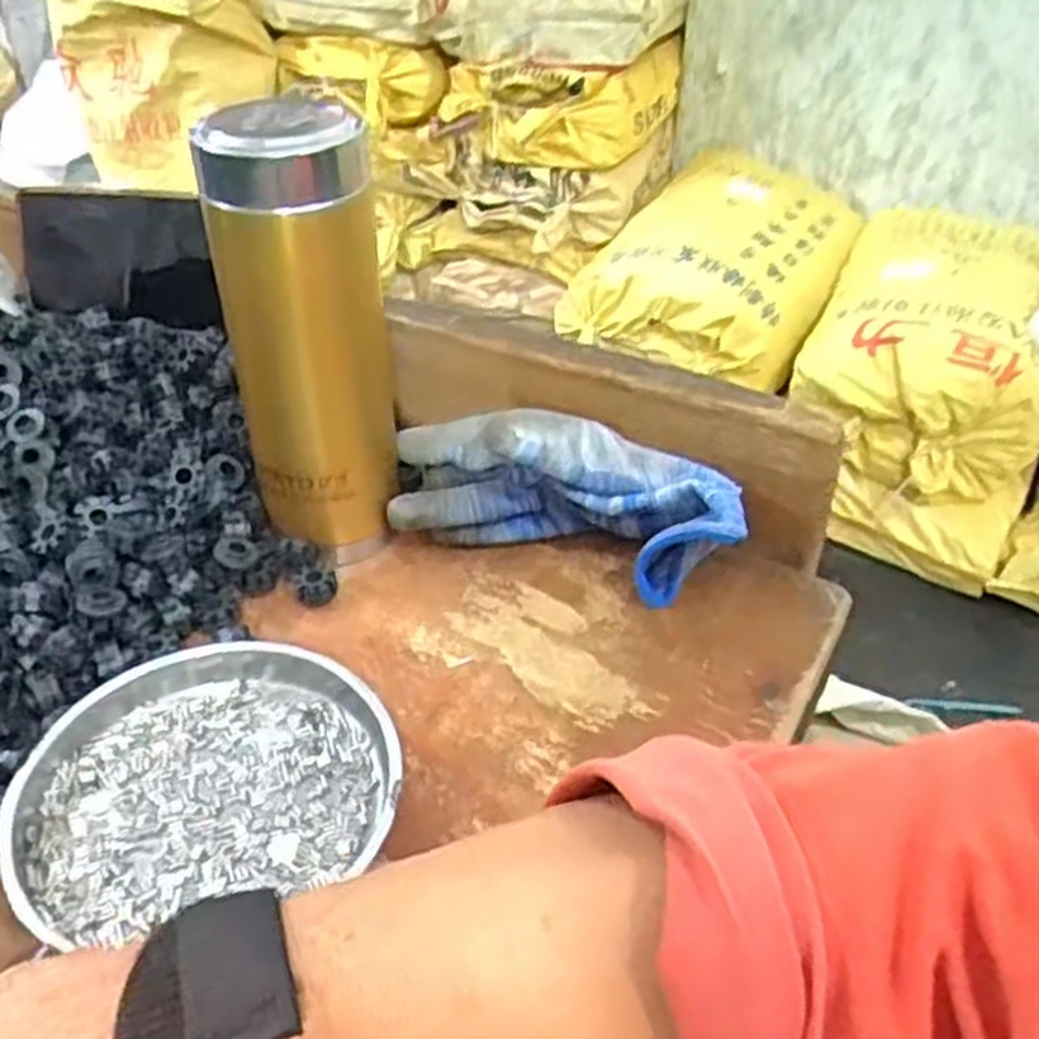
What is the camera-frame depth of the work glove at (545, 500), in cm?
43.7
